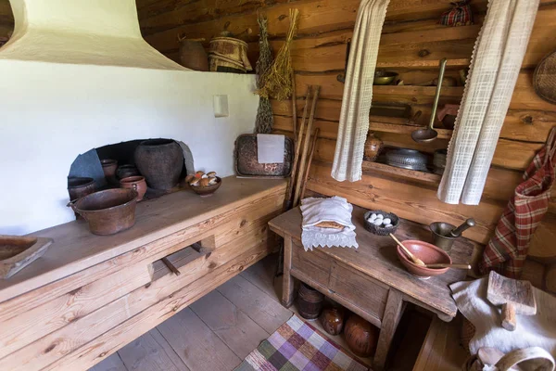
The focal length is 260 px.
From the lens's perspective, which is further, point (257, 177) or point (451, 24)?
point (257, 177)

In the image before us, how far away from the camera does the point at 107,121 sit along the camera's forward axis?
137 centimetres

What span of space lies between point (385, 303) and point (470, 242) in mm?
583

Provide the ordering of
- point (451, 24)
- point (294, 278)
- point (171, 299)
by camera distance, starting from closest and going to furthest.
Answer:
point (451, 24), point (171, 299), point (294, 278)

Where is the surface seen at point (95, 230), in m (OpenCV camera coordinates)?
(-0.83, 0.21, 1.19)

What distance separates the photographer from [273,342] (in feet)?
5.06

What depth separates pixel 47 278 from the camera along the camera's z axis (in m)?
0.96

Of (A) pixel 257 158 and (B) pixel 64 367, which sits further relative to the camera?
(A) pixel 257 158

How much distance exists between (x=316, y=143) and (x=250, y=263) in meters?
1.00

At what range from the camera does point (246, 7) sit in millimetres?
1959

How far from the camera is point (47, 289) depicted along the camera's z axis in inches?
38.0

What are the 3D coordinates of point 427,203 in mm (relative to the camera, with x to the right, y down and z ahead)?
(852, 103, 1482)

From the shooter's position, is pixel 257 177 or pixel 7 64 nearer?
pixel 7 64

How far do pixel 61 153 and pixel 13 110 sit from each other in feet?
0.77

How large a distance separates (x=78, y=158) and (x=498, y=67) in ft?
6.80

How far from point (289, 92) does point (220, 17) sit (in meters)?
0.96

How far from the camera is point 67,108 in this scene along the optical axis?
1231 mm

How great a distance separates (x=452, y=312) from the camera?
1.00 m

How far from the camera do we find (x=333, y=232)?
1.44 metres

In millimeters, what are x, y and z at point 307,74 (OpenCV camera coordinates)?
(203, -769, 1809)

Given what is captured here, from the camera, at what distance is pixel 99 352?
3.93ft

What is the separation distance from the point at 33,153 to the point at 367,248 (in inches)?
64.4

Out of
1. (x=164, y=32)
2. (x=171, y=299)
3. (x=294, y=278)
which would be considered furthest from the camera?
(x=164, y=32)
